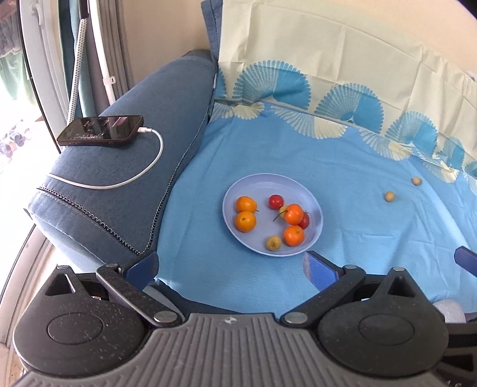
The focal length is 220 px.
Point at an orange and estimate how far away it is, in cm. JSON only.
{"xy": [246, 221], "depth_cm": 37.8}
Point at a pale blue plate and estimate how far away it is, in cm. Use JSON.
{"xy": [261, 186], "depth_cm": 46.0}
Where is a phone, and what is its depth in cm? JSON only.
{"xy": [111, 131], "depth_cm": 30.3}
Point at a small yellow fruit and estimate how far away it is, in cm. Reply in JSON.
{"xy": [274, 242], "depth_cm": 36.5}
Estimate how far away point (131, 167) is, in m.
0.30
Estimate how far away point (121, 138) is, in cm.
29.3
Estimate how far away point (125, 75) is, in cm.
82.1
